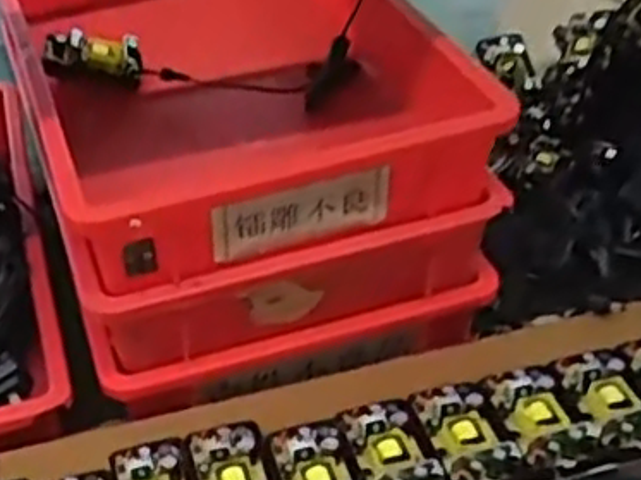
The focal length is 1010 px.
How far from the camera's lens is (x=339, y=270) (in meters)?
0.659

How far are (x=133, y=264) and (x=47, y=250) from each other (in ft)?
0.526

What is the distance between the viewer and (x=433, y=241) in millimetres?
661

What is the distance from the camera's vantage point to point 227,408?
68.0 centimetres

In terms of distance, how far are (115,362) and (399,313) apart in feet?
0.641

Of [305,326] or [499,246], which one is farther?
[499,246]

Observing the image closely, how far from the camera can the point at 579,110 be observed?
87.6 cm

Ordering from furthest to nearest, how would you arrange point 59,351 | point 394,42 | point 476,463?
point 394,42 > point 59,351 > point 476,463

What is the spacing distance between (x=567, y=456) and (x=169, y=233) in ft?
0.893

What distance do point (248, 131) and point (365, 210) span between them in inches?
6.75

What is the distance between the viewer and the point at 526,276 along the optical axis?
792 mm

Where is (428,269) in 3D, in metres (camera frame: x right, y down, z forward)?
(0.072, 0.020, 0.685)

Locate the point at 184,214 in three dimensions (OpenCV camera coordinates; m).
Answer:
(-0.081, -0.015, 0.596)

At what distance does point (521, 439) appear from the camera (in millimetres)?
624

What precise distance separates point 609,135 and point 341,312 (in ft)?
1.045

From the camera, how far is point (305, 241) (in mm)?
629

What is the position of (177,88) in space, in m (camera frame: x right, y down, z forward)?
(-0.111, -0.118, 0.780)

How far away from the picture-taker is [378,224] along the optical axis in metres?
0.659

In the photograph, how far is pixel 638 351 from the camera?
67.1 centimetres

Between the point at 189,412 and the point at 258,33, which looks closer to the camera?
the point at 189,412

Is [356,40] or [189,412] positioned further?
[356,40]

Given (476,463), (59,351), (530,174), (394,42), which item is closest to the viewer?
(476,463)

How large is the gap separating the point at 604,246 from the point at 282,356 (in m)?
0.287
